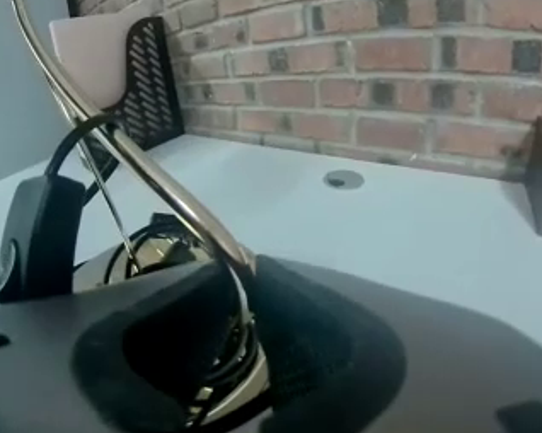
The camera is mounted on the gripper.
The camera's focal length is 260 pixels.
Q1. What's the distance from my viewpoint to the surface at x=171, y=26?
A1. That's 0.449 metres.

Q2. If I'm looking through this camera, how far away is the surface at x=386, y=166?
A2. 0.390 metres or so.

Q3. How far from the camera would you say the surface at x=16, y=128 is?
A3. 0.571 metres or so.

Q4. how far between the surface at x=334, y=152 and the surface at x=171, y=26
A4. They're about 0.465 metres apart.

